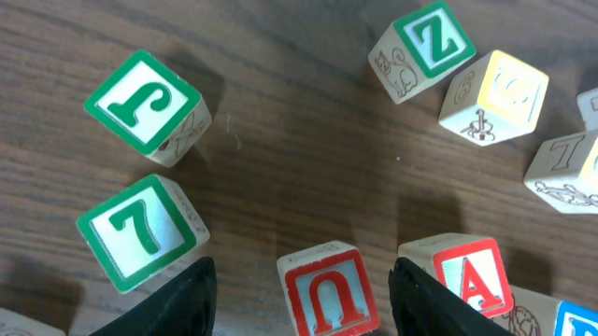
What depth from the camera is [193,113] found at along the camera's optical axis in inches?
4.49

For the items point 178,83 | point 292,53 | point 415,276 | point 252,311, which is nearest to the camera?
point 415,276

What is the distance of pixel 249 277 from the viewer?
134mm

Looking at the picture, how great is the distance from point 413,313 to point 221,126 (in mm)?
109

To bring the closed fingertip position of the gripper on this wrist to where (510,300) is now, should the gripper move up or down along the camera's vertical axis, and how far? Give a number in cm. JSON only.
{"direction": "down", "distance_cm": 1.8}

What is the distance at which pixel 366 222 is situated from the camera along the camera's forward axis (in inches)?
5.73

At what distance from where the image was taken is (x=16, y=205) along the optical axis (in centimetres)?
12.4

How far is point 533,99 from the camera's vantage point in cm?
13.4

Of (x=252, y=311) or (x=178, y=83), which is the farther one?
(x=252, y=311)

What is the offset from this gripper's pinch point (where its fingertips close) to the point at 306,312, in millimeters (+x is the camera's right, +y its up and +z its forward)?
(3, -17, 11)

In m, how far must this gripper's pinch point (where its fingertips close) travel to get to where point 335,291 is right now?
0.022

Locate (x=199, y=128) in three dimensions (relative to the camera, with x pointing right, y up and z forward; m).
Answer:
(-0.044, 0.017, 0.131)

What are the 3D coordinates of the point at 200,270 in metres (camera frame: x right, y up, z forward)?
(-0.028, -0.029, 0.085)

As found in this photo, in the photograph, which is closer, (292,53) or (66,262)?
(66,262)

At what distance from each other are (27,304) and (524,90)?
22.7 centimetres

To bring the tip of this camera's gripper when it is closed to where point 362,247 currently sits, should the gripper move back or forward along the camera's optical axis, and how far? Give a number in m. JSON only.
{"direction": "forward", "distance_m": 0.048}

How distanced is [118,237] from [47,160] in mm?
61

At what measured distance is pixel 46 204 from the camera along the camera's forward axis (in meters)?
0.126

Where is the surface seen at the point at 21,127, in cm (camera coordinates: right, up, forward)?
(-12.0, 1.8, 12.9)

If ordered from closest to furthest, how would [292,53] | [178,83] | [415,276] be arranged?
[415,276] → [178,83] → [292,53]

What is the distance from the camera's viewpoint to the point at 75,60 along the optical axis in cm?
13.6

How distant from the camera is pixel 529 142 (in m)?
0.166

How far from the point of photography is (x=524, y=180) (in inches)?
6.31

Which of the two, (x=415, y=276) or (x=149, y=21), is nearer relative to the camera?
(x=415, y=276)

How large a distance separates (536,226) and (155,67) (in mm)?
197

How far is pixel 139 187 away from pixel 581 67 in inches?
9.62

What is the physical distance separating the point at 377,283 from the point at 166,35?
155mm
